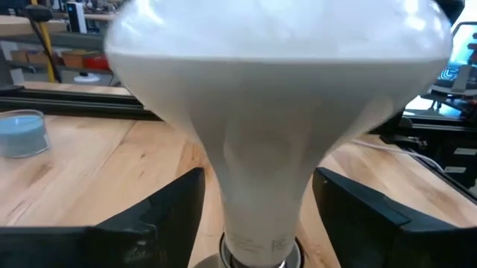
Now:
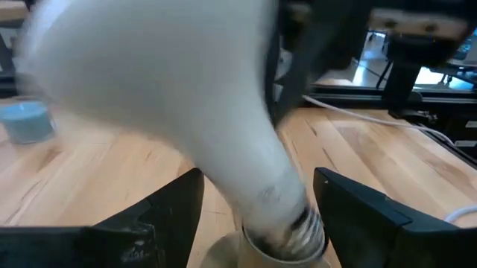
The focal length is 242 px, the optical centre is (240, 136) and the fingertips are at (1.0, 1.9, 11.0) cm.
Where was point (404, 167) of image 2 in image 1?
[395, 192]
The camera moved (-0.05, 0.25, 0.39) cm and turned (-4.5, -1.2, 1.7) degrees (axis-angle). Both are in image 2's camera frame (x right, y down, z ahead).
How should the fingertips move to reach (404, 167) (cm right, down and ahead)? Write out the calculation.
Same point in image 1: (395, 192)
Lens distortion: small
With the camera's turn undone = (395, 192) rotated by (4.5, 1.2, -1.7) degrees = (401, 168)
Shift in x = 401 − 404 = -3 px, too small to triangulate
Estimated depth ≈ 28.9 cm
Right of the camera ≈ 19.8 cm
Down from the camera ≈ 3.7 cm
Offset = (right, down, depth) − fingertips = (19.8, 3.7, 28.9) − (1.0, 1.9, 11.0) = (18.8, 1.8, 17.9) cm
Between the fingers? no
